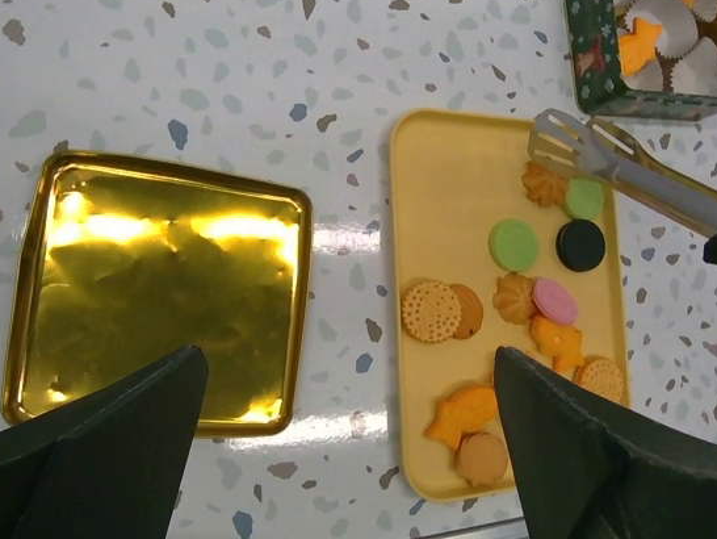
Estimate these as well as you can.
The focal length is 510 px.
Prompt: What's the camera depth reading for the shiny gold tray at pixel (158, 292) (millimetres)?
Response: 346 millimeters

Prompt: What's the spatial distance between the cookies at pixel (515, 243) and the green tin at pixel (585, 42) (millimetres)?
Response: 200 millimeters

Prompt: Say the depth of the yellow tray at pixel (448, 200). In millimetres, please.
Response: 418 millimeters

Prompt: Distance between the shiny gold tray at pixel (158, 292) and the spot at pixel (51, 387) please
In millimetres, please.
Response: 85 millimeters

Prompt: Say which is more distant from the camera: the spot at pixel (259, 529) or the green tin at pixel (585, 42).
Response: The green tin at pixel (585, 42)

Prompt: Judging from the image, how far is the spot at pixel (540, 304) from the yellow tray at pixel (448, 200) (millimetres)?
Response: 112 millimeters

Prompt: What's the depth of the spot at pixel (71, 280) in this frame (millimetres)?
Response: 331 millimeters

